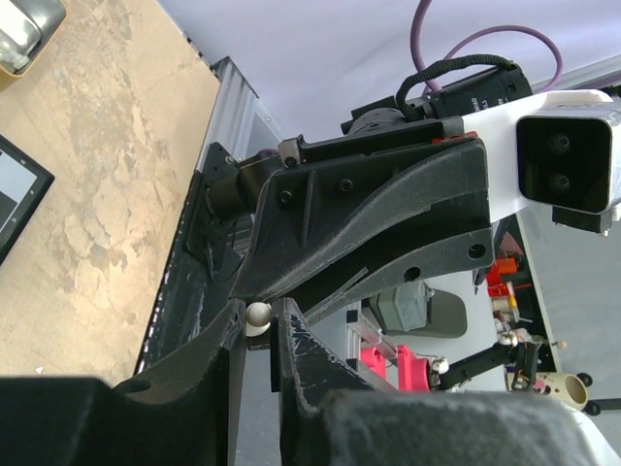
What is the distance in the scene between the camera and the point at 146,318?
458 mm

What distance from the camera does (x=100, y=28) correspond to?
494 millimetres

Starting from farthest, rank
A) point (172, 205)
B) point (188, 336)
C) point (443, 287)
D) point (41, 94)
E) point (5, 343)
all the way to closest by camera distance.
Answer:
point (443, 287), point (172, 205), point (188, 336), point (41, 94), point (5, 343)

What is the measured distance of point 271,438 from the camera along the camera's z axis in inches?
23.56

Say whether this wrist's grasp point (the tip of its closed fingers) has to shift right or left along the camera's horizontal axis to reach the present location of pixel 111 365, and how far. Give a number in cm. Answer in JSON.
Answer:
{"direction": "left", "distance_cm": 18.4}

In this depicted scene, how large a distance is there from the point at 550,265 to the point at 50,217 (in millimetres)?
2927

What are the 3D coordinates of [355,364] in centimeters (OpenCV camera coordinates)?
(9.7, 28.6, 91.0)

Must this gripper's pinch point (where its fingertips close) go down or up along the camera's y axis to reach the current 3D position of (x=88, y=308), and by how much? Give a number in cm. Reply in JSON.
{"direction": "down", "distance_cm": 4.8}

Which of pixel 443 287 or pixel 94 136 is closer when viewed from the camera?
pixel 94 136

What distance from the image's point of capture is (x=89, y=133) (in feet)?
1.460

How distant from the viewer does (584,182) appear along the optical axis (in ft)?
0.593

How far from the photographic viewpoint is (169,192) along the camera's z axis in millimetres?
537

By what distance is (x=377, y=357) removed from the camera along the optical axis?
1.052 metres

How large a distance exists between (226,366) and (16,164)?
1.195 feet

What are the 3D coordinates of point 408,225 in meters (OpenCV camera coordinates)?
(0.047, -0.003, 0.201)

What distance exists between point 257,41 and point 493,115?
60.9cm

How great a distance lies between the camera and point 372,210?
0.567 ft

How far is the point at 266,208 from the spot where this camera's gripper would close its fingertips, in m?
0.060

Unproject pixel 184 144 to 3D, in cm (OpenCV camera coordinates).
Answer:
(-18.1, -12.7, 59.0)

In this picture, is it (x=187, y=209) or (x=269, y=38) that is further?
(x=269, y=38)

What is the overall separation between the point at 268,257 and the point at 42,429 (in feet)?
0.454

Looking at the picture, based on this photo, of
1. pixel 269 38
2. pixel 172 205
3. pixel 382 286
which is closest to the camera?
pixel 382 286

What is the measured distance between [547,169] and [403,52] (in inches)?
23.09

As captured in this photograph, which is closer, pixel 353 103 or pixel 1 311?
pixel 1 311

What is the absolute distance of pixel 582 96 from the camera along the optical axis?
18.7 cm

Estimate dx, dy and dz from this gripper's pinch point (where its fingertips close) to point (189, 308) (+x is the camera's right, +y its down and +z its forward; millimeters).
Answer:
(-136, 68, 368)

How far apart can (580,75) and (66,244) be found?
0.815 metres
